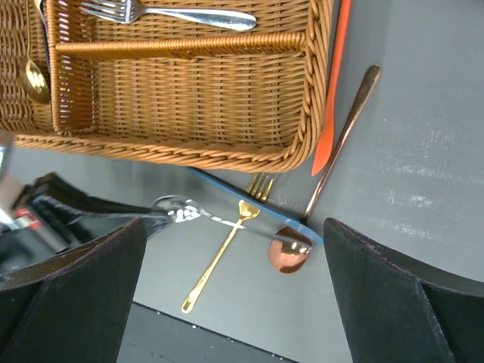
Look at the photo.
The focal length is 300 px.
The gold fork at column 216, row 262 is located 8 inches from the end effector's fingertips.
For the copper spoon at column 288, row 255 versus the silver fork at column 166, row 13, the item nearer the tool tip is the copper spoon.
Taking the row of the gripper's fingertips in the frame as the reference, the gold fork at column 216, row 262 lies below it.
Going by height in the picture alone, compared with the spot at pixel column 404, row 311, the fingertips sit higher.
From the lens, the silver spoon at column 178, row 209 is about 12 inches away.
